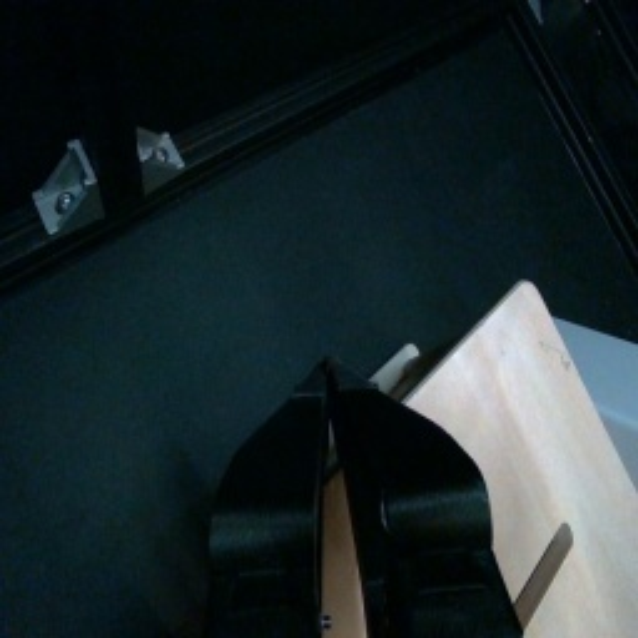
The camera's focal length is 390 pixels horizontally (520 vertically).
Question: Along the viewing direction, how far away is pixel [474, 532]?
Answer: 0.071 m.

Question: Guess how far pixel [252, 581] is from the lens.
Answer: 0.069 m.

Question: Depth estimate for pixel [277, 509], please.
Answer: 0.071 m.

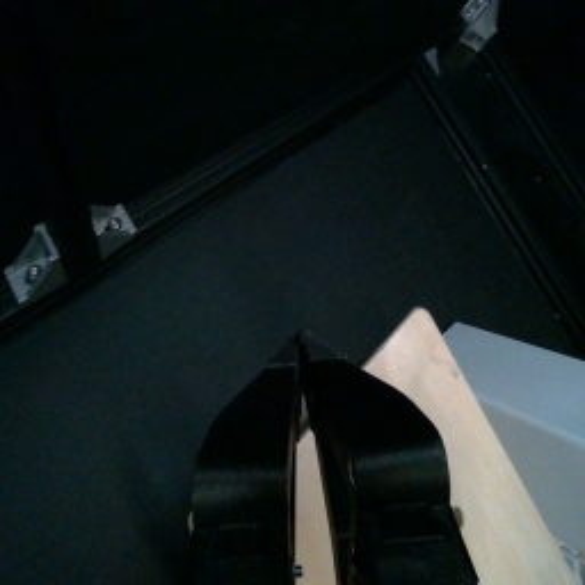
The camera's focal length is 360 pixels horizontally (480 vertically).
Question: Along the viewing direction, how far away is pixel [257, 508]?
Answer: 0.070 m.

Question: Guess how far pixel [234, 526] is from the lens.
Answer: 0.070 m.

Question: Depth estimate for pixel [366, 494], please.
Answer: 0.071 m.

